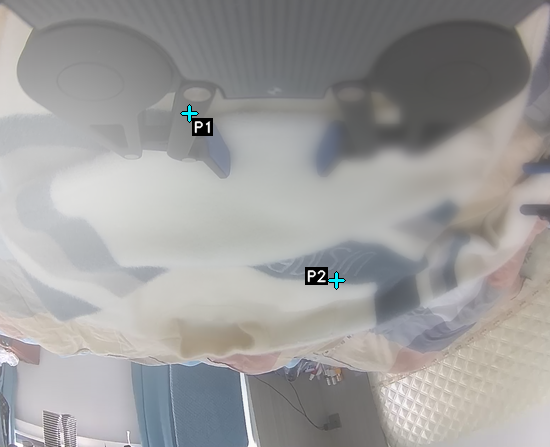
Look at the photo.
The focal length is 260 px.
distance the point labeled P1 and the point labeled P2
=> 30.5 cm
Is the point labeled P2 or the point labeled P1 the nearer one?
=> the point labeled P1
